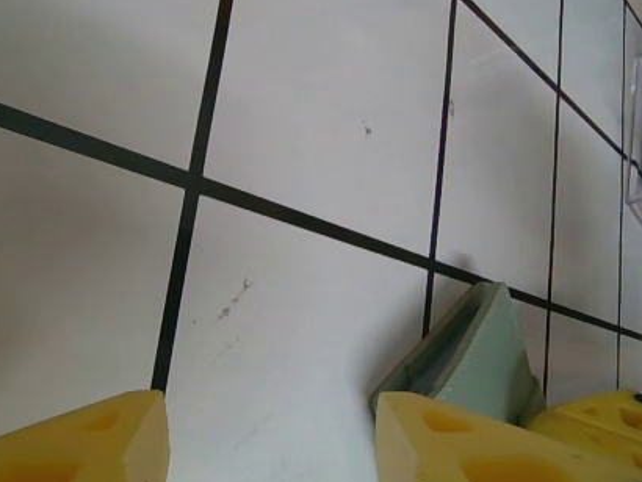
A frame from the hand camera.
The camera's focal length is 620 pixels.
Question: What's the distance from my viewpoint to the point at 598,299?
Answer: 33.3 cm.

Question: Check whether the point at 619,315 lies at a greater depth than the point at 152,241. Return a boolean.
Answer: True

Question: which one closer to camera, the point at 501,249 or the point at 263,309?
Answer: The point at 263,309.

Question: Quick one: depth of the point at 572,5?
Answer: 31.5 cm.

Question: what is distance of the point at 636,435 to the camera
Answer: 19.6 cm.

